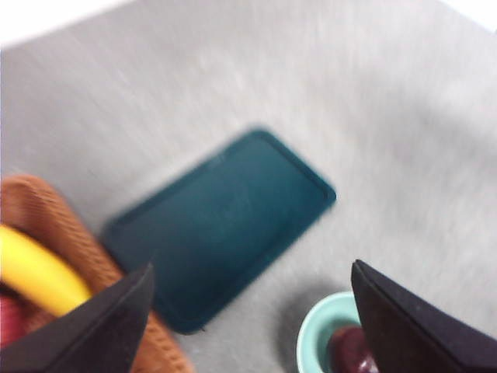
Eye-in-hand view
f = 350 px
Q1. Suppose the image is mirrored so that its top and bottom trade places. Is the bowl at <335, 311> then on the right or left side?
A1. Right

Q2. On a centred gripper, which side is a bumper pad against the long yellow banana least needed, right or left?
A2. Right

